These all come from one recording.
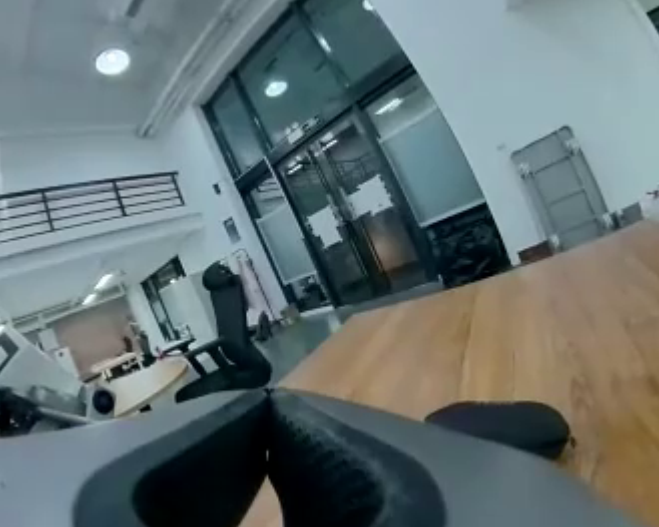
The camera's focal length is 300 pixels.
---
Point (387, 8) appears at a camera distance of 2.66 m.
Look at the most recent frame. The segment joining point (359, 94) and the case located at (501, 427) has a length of 3.82 m.
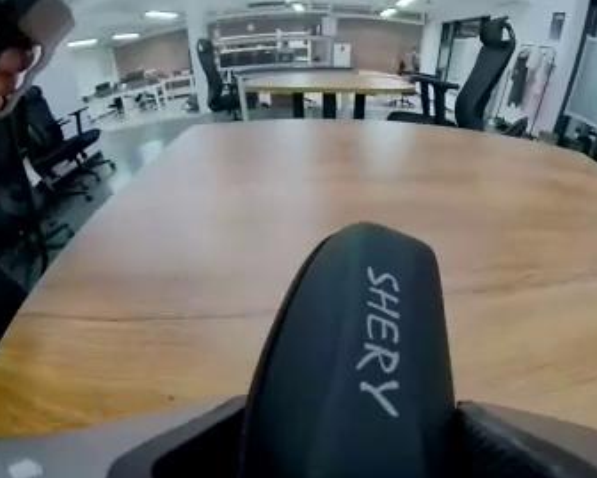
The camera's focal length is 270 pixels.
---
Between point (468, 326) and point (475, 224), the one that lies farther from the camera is point (475, 224).
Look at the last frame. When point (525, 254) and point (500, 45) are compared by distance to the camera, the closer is point (525, 254).
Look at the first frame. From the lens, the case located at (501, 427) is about 0.27 m away.
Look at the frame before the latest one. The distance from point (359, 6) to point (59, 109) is 4.90 m.
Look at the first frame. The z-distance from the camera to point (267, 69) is 4.00 m.
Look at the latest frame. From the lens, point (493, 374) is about 0.10 m away.
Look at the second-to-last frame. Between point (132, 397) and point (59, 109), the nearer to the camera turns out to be point (132, 397).
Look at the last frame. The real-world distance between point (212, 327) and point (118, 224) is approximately 0.18 m.
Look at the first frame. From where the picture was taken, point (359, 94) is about 3.39 m away.
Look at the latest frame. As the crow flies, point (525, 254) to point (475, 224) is 0.05 m.
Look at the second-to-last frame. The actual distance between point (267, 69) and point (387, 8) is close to 2.09 m.
